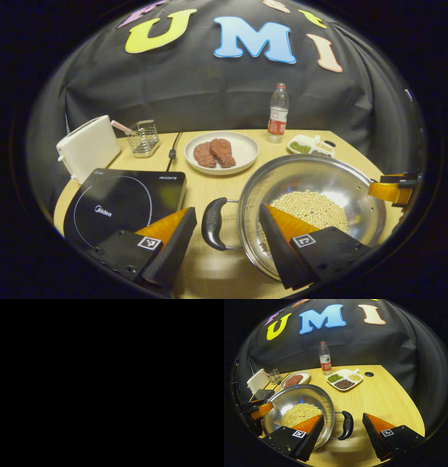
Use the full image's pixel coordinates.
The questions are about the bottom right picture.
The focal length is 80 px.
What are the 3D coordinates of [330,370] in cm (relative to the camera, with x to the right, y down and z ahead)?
(-3.3, -8.3, 43.6)

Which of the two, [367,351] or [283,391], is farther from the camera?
[367,351]

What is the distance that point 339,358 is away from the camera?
1.607ft

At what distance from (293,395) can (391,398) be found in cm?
38.1

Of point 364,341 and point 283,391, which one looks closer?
point 283,391

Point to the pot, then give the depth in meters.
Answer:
(297, 397), 0.258 meters

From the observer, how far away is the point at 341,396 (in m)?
0.281

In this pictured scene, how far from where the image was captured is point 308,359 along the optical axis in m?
0.512

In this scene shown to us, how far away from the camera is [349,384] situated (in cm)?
32.2

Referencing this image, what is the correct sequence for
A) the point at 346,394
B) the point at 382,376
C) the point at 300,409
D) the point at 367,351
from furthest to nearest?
the point at 367,351
the point at 382,376
the point at 346,394
the point at 300,409

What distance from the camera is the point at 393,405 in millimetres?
199

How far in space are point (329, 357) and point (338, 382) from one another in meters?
0.167

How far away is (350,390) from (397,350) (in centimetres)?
47.8

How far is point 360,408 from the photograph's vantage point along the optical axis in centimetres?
22.2

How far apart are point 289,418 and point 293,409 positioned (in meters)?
0.042

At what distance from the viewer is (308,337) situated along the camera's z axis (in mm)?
406

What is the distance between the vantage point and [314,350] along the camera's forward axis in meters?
0.466

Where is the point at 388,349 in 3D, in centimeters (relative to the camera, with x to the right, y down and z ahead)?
(35.9, -27.2, 37.7)
